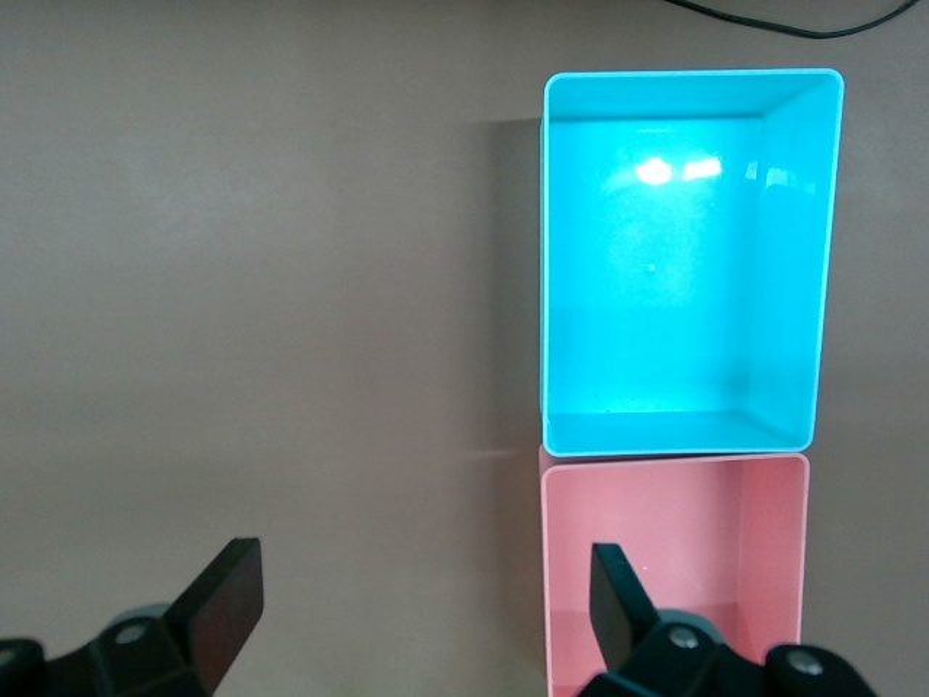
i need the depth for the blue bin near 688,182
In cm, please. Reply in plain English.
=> Around 55.7 cm.
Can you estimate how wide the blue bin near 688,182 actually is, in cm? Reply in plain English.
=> Roughly 24.9 cm.
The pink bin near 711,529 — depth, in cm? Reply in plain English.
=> It's 61.1 cm away.
